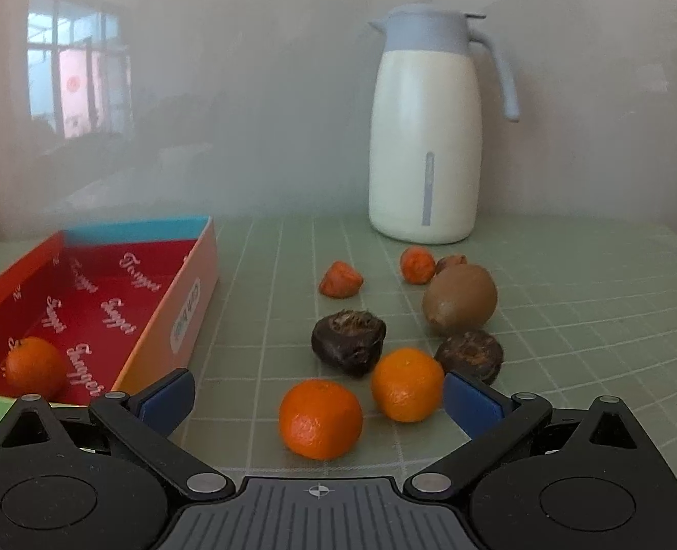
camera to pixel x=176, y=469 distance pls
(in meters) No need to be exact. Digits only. 0.06
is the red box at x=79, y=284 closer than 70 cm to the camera yes
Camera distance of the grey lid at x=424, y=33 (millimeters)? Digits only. 324
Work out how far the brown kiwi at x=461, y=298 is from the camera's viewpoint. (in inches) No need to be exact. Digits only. 10
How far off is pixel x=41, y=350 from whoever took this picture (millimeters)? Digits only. 179
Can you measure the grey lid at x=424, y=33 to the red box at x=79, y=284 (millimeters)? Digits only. 427
